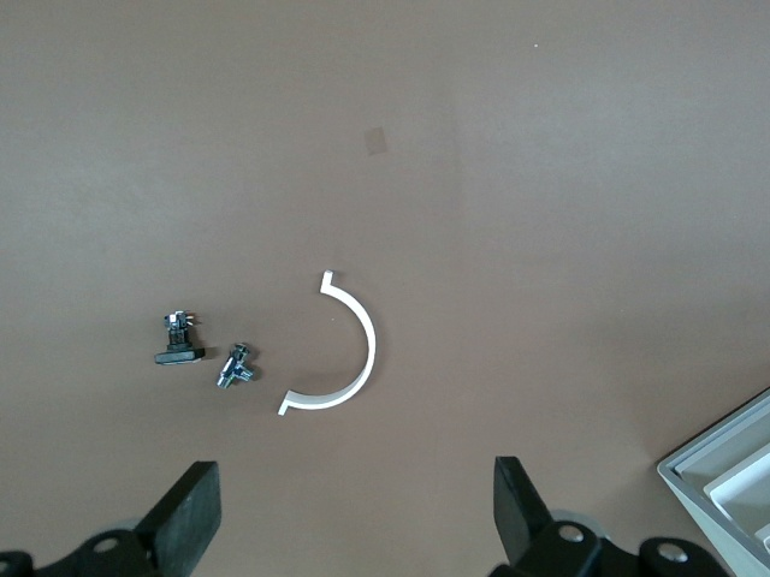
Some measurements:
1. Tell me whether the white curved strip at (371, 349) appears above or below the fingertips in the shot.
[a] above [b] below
a
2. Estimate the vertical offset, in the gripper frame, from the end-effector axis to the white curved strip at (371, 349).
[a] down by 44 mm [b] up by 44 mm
a
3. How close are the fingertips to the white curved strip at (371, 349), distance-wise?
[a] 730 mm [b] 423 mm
b
